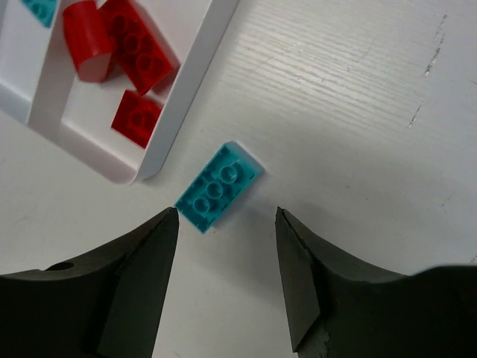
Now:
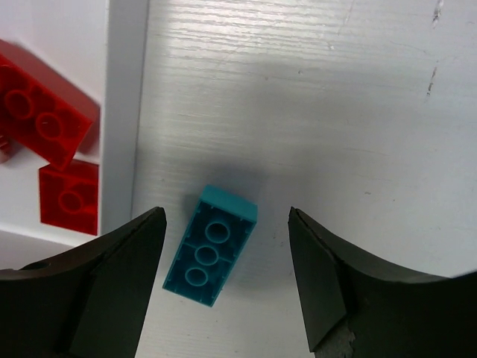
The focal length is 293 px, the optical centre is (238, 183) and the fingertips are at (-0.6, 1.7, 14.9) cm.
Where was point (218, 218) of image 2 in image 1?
[232, 164]
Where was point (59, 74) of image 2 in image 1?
[161, 35]
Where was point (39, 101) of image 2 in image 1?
[144, 45]
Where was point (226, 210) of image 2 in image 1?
[239, 159]
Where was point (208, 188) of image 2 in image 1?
[232, 142]
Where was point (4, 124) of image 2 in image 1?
[116, 54]
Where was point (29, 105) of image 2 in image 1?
[137, 46]
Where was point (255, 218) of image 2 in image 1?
[257, 172]
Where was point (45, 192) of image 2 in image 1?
[123, 107]
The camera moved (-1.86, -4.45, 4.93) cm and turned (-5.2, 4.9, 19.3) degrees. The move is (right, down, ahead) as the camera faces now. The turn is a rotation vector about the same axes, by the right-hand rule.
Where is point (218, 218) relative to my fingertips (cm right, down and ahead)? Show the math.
In image 1: (232, 164)
Lens distortion: small
Without the rotation = (232, 164) rotated by (5.2, -4.9, -19.3) degrees = (197, 145)
Shift in y = 145 - 218 = -73 px
Pixels from centre = 145 - 183 = -38 px
Depth = (focal length * move down - pixels from centre * move ahead) / shift = (293 * (-4.45) - (-38) * 4.93) / (-73) = (-1303.85 - (-187.34)) / (-73) = -1116.51 / (-73) = 15.3 cm
Right of the camera = (x - centre x) * depth / focal length = (218 - 238) * 15.3 / 293 = -1.0 cm
Down from the camera = (y - centre y) * depth / focal length = (218 - 183) * 15.3 / 293 = 1.8 cm
From the fingertips = (right, down, depth) - fingertips = (-1.0, 1.8, 15.3) - (-0.6, 1.7, 14.9) = (-0.4, 0.1, 0.4) cm
Between the fingers? yes
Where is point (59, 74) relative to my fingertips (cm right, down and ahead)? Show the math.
In image 1: (161, 35)
Lens distortion: small
Without the rotation = (161, 35) rotated by (5.2, -4.9, -19.3) degrees = (76, 36)
Shift in y = 36 - 74 = -38 px
Pixels from centre = 36 - 183 = -147 px
Depth = (focal length * move down - pixels from centre * move ahead) / shift = (293 * (-4.45) - (-147) * 4.93) / (-38) = (-1303.85 - (-724.71)) / (-38) = -579.14 / (-38) = 15.2 cm
Right of the camera ~ -9.5 cm
Down from the camera ~ -5.7 cm
From the fingertips = (right, down, depth) - fingertips = (-9.5, -5.7, 15.2) - (-0.6, 1.7, 14.9) = (-8.9, -7.4, 0.3) cm
Between the fingers? no
